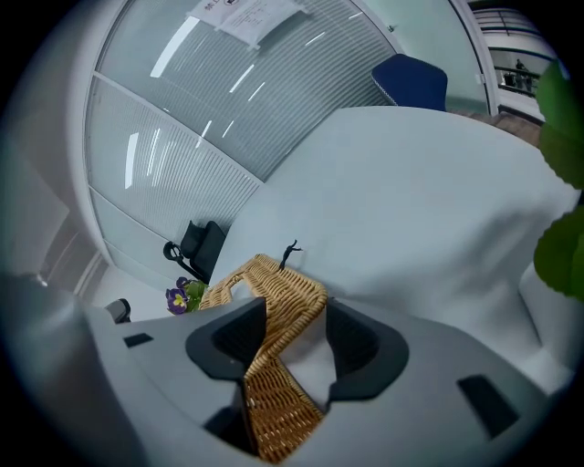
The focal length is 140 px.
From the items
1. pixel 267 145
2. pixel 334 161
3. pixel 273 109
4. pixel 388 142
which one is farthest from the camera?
pixel 267 145

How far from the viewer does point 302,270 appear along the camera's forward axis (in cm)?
18.9

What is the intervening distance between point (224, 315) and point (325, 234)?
0.15 metres

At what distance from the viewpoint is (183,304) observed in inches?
8.19

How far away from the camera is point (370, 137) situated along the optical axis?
227mm

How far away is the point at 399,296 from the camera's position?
0.290 ft

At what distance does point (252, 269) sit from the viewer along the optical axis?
196 millimetres

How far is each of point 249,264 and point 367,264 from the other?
171 millimetres

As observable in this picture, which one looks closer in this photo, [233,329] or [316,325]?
[233,329]

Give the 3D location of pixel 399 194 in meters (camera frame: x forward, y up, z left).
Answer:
(0.131, 0.041, -0.117)

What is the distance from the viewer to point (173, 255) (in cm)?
104.3

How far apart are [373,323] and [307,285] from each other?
0.07 metres

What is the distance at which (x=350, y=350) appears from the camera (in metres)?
0.07

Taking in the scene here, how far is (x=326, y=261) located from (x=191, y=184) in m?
0.99

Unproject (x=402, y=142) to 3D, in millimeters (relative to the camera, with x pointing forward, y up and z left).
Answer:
(156, 135, -163)

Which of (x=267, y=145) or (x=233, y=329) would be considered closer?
(x=233, y=329)

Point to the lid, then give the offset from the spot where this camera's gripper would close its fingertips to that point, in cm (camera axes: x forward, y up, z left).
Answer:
(278, 295), offset (2.2, -1.0, 0.9)

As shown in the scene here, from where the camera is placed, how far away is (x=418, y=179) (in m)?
0.12
